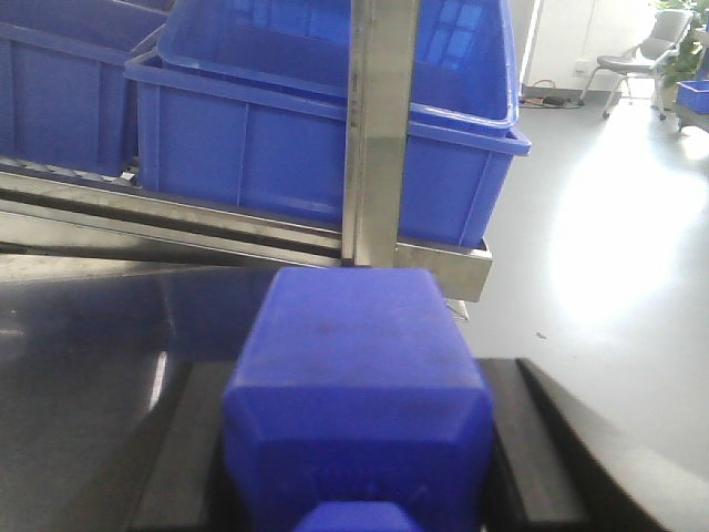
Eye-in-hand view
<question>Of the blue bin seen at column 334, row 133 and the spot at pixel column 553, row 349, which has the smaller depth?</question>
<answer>The blue bin seen at column 334, row 133 sits closer.</answer>
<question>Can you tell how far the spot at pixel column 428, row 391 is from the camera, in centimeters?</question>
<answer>Close to 7.9 cm.</answer>
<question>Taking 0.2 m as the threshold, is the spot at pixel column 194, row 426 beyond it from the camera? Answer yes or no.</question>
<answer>no</answer>
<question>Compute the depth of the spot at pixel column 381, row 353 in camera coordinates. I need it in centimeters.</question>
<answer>It's roughly 8.8 cm from the lens.</answer>
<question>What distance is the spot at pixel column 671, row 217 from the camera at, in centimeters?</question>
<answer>It's 250.0 cm away.</answer>
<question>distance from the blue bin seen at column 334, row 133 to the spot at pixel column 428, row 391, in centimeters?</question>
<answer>About 59.0 cm, straight-line.</answer>
